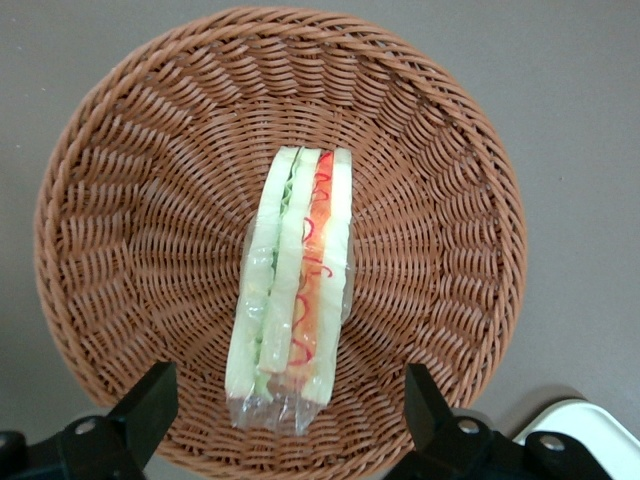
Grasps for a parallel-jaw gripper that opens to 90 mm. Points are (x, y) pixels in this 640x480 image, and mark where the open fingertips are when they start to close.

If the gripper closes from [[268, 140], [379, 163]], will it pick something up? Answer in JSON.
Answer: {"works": false, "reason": "slips"}

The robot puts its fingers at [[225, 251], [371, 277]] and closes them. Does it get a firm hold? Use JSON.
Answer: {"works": true}

